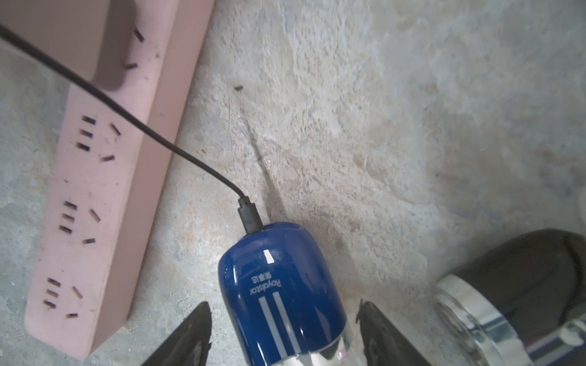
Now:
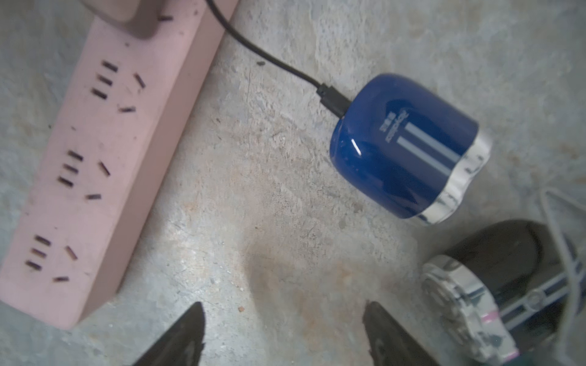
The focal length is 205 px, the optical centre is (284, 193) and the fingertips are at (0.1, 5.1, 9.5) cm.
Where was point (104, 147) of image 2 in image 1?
[92, 195]
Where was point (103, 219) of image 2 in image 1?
[99, 261]
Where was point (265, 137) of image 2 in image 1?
[250, 162]
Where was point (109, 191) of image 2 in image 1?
[101, 235]
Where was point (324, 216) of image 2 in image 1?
[319, 237]
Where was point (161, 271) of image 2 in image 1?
[167, 299]
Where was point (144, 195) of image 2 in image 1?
[139, 232]
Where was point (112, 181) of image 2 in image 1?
[102, 225]
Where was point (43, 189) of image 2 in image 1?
[49, 237]
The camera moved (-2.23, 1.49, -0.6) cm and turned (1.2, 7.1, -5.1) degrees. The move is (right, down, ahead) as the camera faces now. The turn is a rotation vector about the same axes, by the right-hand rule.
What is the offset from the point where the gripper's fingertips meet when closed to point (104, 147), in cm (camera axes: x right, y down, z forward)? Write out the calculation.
Same point in image 1: (92, 195)
Lens distortion: small
Corrected for the turn = (92, 195) rotated by (-1.2, -7.1, 5.1) degrees = (38, 179)
Disparity in x = 38 - 104 = -66 px
Pixels from centre = 38 - 284 = -246 px
Depth = (focal length · move right - pixels from centre · move ahead) / disparity = (205 · (-2.23) - (-246) · (-0.6)) / (-66) = (-457.15 - 147.6) / (-66) = -604.75 / (-66) = 9.2 cm
Right of the camera = (x - centre x) · depth / focal length = (104 - 284) · 9.2 / 205 = -8.1 cm
Down from the camera = (y - centre y) · depth / focal length = (147 - 193) · 9.2 / 205 = -2.1 cm
From the fingertips = (right, down, depth) - fingertips = (-8.1, -2.1, 9.2) - (0.1, 5.1, 9.5) = (-8.2, -7.2, -0.3) cm
If I closed now, would that point be between the fingertips? no
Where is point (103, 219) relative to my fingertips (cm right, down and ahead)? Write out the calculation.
Same point in image 1: (99, 261)
Lens distortion: small
Corrected for the turn = (99, 261) rotated by (-1.2, -7.1, 5.1) degrees = (38, 255)
Disparity in x = 38 - 103 = -65 px
Pixels from centre = 38 - 284 = -246 px
Depth = (focal length · move right - pixels from centre · move ahead) / disparity = (205 · (-2.23) - (-246) · (-0.6)) / (-65) = (-457.15 - 147.6) / (-65) = -604.75 / (-65) = 9.3 cm
Right of the camera = (x - centre x) · depth / focal length = (103 - 284) · 9.3 / 205 = -8.2 cm
Down from the camera = (y - centre y) · depth / focal length = (219 - 193) · 9.3 / 205 = 1.2 cm
From the fingertips = (right, down, depth) - fingertips = (-8.2, 1.2, 9.3) - (0.1, 5.1, 9.5) = (-8.3, -3.9, -0.2) cm
If I closed now, would that point be between the fingertips? no
